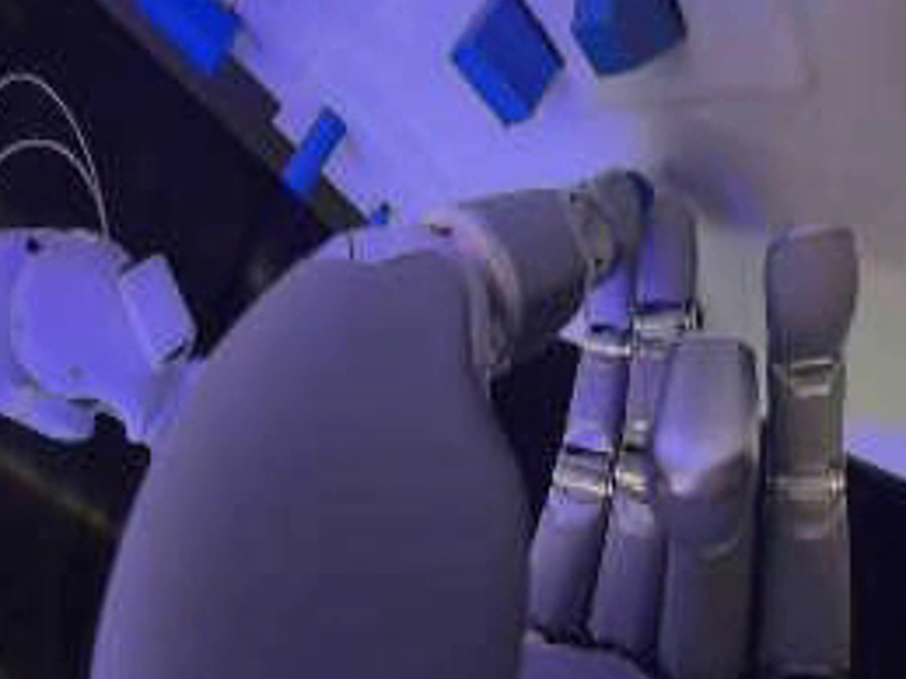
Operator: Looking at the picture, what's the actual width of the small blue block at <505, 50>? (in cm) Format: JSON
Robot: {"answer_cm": 2.0}
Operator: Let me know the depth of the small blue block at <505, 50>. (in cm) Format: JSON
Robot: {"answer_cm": 9.6}
